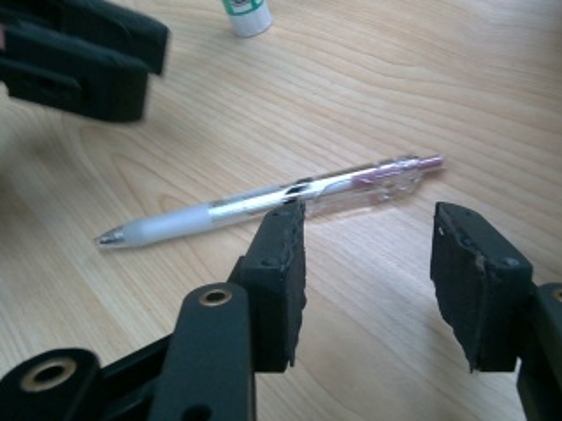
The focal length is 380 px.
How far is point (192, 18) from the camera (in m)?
0.267
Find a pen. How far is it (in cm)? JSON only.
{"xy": [371, 183], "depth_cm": 15.6}
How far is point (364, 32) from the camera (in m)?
0.218
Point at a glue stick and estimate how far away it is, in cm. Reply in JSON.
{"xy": [246, 18], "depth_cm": 22.8}
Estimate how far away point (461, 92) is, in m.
0.177
